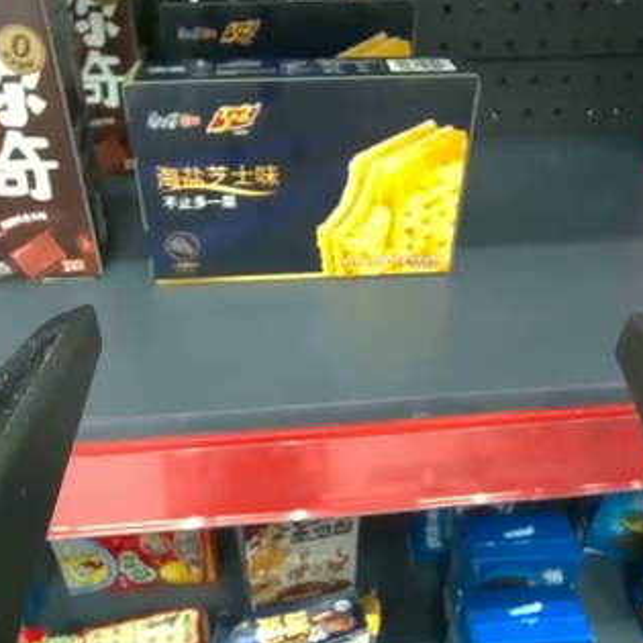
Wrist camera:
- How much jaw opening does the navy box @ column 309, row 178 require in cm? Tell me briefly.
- I'd say 9.6 centimeters.
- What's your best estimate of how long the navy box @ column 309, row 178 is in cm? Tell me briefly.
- Roughly 14.9 centimeters at its longest.
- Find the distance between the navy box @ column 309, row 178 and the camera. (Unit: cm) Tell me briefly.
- It's roughly 30.0 centimeters from the lens.
